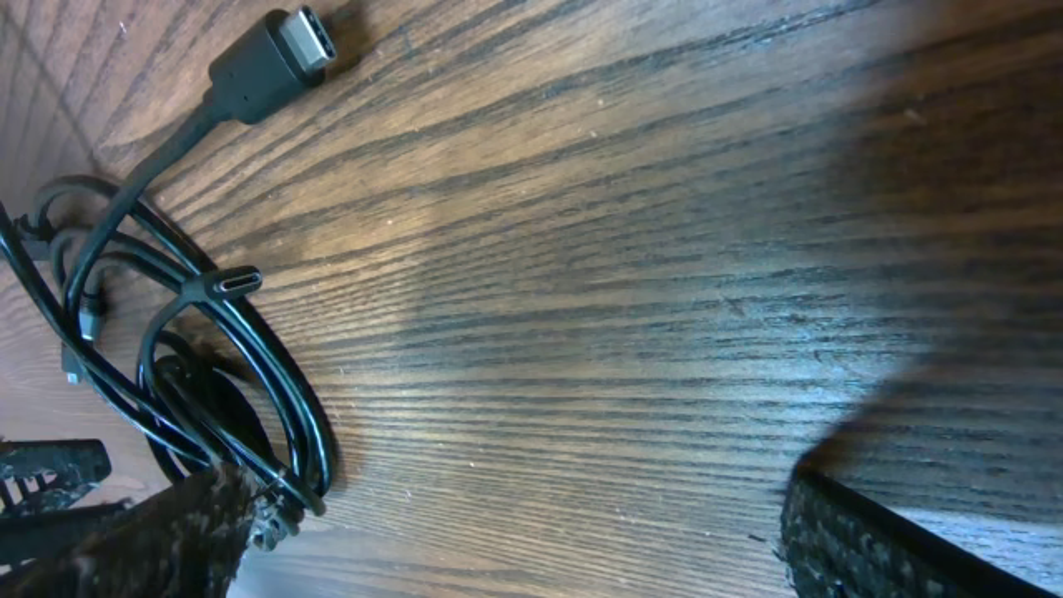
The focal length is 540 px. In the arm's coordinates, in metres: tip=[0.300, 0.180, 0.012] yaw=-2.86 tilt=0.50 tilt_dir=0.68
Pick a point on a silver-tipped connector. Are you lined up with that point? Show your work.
Silver-tipped connector: at (304, 34)
Going straight down, the gripper lands at: (579, 403)
Offset right in the picture: about -0.049 m
Offset up in the picture: about 0.067 m
Picture right, in the arm's axes = (cos(yaw), sin(yaw)) = (cos(-2.86), sin(-2.86)) = (-0.961, -0.278)
Picture up, in the arm's axes = (-sin(yaw), cos(yaw)) = (0.278, -0.961)
Move = offset right * picture right + offset up * picture up = -0.049 * (-0.961, -0.278) + 0.067 * (0.278, -0.961) = (0.066, -0.051) m
New position = tip + move = (0.300, 0.180) + (0.066, -0.051) = (0.366, 0.129) m
Length of the move = sqrt(0.066^2 + (-0.051)^2) = 0.083 m
Lined up (within 0.02 m)? 0.083 >= 0.02, so no
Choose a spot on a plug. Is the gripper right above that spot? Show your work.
Plug: at (268, 68)
Going straight down, the gripper lands at: (579, 403)
Offset right in the picture: about -0.057 m
Offset up in the picture: about 0.062 m
Picture right, in the arm's axes = (cos(yaw), sin(yaw)) = (cos(-2.86), sin(-2.86)) = (-0.961, -0.278)
Picture up, in the arm's axes = (-sin(yaw), cos(yaw)) = (0.278, -0.961)
Move = offset right * picture right + offset up * picture up = -0.057 * (-0.961, -0.278) + 0.062 * (0.278, -0.961) = (0.072, -0.044) m
New position = tip + move = (0.300, 0.180) + (0.072, -0.044) = (0.372, 0.136) m
Length of the move = sqrt(0.072^2 + (-0.044)^2) = 0.084 m
Lined up (within 0.02 m)? 0.084 >= 0.02, so no
